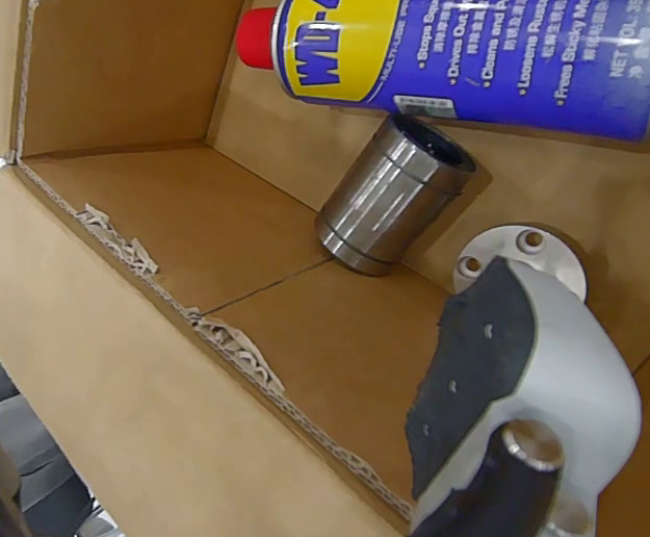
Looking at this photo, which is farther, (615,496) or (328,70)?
(328,70)

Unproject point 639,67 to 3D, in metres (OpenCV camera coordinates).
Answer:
(0.101, -0.065, 0.181)

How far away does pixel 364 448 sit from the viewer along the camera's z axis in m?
0.172

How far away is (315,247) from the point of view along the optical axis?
28.6 cm

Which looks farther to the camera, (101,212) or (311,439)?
(101,212)

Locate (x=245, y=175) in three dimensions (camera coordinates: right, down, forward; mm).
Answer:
(-56, -61, 335)

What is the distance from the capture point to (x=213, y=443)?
0.186 m

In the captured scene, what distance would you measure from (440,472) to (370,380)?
11.8 centimetres

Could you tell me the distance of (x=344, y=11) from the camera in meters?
0.224

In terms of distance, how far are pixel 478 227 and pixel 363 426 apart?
14.4cm

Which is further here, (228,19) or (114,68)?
(228,19)

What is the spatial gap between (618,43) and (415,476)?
161 mm

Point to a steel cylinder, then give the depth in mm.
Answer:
(391, 197), 257 mm

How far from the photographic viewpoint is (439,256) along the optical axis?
0.296m

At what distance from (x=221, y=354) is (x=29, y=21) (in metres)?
0.182

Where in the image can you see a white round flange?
(520, 255)

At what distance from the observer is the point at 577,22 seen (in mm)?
187

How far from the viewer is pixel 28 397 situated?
0.253m

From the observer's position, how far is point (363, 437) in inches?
6.94
